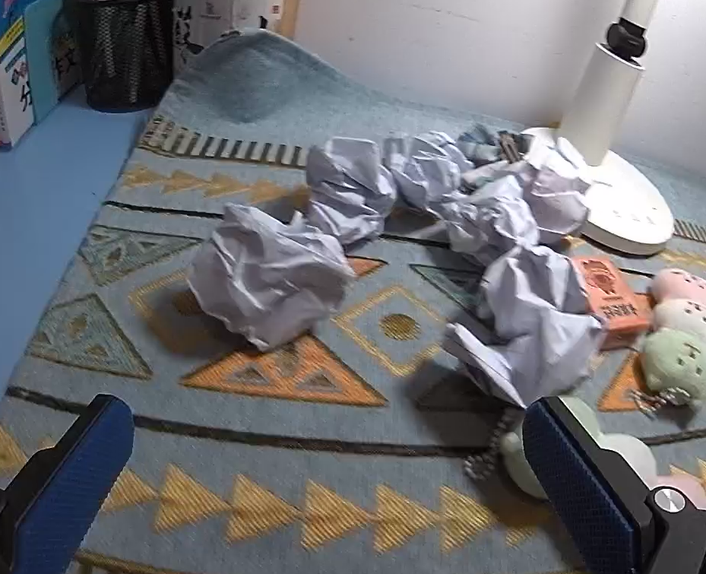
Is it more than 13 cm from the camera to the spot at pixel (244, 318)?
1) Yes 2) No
1) Yes
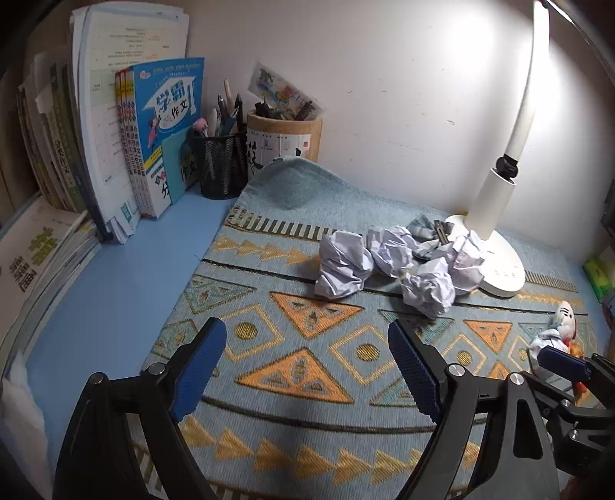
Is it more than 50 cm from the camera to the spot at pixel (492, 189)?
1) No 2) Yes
1) No
